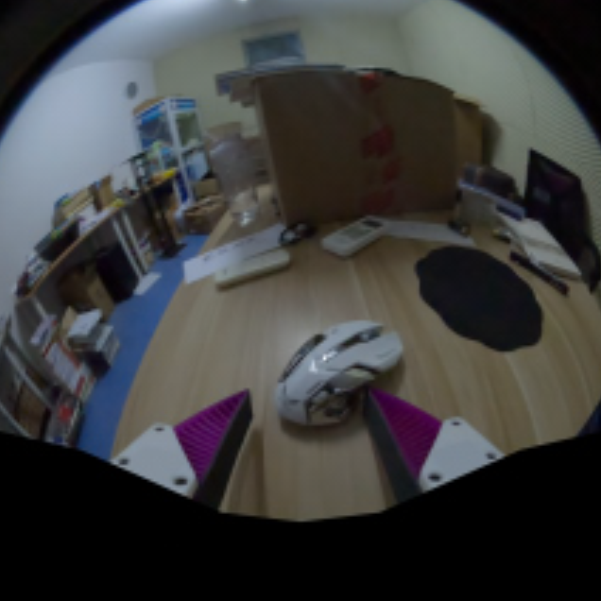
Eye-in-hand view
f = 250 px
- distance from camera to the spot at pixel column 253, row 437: 18 cm.
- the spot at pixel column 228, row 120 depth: 277 cm.
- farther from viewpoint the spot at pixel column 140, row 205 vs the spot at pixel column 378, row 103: The spot at pixel column 140, row 205.
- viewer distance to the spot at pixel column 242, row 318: 30 cm.
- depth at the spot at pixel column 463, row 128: 130 cm.
